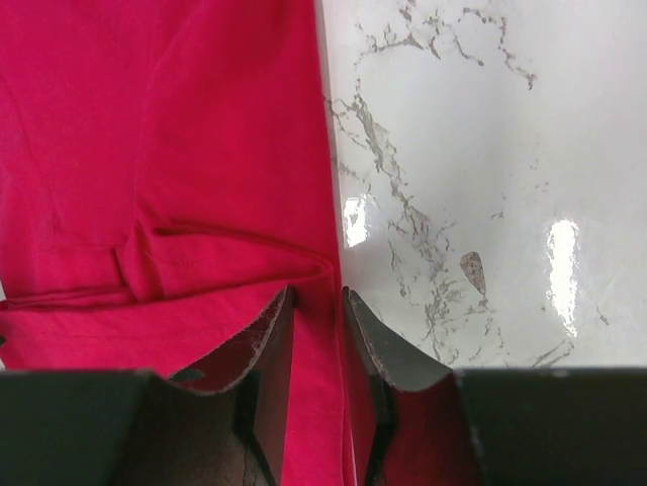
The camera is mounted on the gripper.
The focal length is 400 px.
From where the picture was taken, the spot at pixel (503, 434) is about 31 mm away.
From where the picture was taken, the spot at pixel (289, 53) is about 141 mm away.
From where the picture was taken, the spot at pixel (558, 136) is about 119 mm away.
